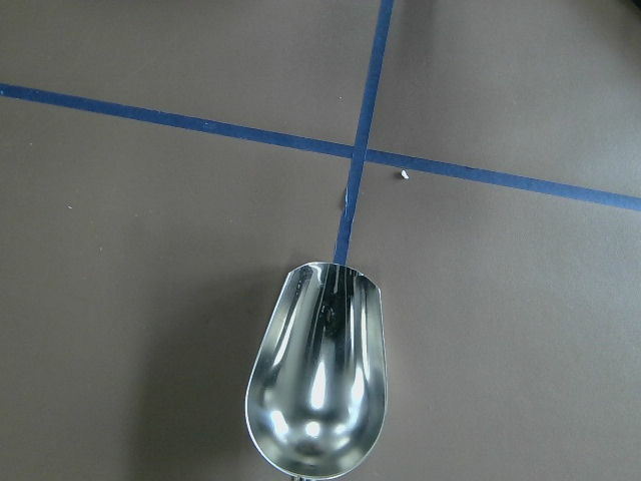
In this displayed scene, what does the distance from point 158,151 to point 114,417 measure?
0.21m

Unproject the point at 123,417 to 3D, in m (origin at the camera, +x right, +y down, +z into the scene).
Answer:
(-0.152, 0.137, 0.355)

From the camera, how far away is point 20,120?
36.4 centimetres

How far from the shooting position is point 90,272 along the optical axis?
1.180 feet

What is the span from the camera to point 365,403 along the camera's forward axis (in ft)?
1.10

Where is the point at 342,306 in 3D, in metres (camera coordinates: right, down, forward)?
(0.015, 0.050, 0.348)

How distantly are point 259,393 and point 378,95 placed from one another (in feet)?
0.80

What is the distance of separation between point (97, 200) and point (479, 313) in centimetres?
31.1

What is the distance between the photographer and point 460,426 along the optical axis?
0.36 m

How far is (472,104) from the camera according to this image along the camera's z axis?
0.37 m

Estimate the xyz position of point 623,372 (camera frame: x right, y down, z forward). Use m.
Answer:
(0.237, 0.105, 0.362)

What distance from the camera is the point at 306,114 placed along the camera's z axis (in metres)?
0.37

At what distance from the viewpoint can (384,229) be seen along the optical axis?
0.36 meters

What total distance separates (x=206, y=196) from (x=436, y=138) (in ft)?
0.61

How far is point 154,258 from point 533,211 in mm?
299

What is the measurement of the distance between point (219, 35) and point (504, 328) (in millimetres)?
322

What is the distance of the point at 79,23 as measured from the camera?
0.37 m

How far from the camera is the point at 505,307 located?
1.190ft
